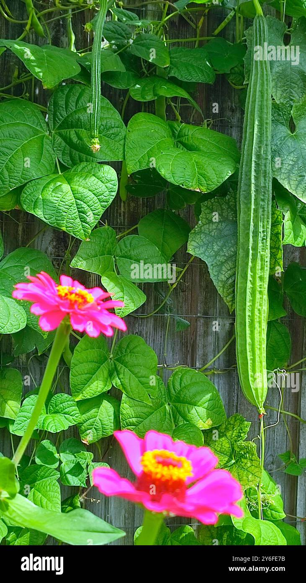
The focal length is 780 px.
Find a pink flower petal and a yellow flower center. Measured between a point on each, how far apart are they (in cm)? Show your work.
Pink flower petal: pixel (131, 448), depth ≈ 38.6 cm
Yellow flower center: pixel (165, 466), depth ≈ 37.7 cm
Gap across the image ≈ 1.8 cm
Depth gap = 38.6 − 37.7 = 0.9 cm
Total distance = √(gap across the image² + depth gap²) = √(1.8² + 0.9²) = 2.0 cm
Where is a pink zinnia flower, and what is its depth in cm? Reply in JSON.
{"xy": [171, 478], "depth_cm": 37.2}
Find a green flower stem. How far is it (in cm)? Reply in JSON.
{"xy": [45, 386], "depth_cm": 41.0}
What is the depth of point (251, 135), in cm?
95.6
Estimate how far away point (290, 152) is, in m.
0.99
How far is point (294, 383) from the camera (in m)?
1.24
